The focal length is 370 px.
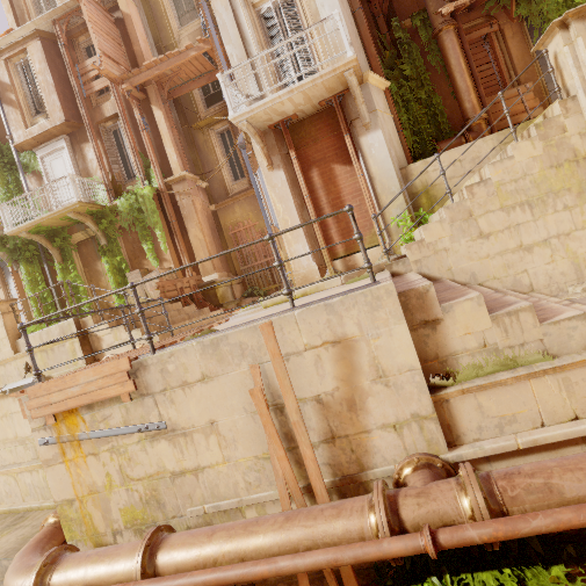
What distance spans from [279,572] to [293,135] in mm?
9475

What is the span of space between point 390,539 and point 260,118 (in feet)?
29.2

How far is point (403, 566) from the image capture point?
438 cm

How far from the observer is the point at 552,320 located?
395 centimetres

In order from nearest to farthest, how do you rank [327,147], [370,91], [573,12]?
[573,12]
[370,91]
[327,147]

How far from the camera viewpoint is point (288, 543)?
3988 mm

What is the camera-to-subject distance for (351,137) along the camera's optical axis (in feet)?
31.4

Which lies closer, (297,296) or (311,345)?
(311,345)

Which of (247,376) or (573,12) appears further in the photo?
(573,12)

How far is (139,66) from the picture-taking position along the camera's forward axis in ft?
48.8

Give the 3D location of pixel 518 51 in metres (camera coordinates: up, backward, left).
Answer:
(7.29, -10.47, -6.80)

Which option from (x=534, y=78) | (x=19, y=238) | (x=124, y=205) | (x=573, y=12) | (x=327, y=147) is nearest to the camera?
(x=573, y=12)

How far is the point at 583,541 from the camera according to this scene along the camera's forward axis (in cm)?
388

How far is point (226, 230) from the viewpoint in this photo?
1652cm

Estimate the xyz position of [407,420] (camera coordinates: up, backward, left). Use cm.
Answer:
(-145, -425, -132)

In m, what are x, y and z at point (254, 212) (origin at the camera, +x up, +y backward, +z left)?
(3.49, -15.99, 1.61)

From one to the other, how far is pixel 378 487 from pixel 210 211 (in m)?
14.4

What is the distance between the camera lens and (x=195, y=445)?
4947 mm

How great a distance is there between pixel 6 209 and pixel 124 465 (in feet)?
48.4

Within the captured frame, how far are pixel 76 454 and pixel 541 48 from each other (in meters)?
10.3

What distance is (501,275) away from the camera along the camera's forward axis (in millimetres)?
6630

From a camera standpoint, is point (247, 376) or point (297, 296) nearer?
point (247, 376)

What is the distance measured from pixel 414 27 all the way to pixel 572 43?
600 cm
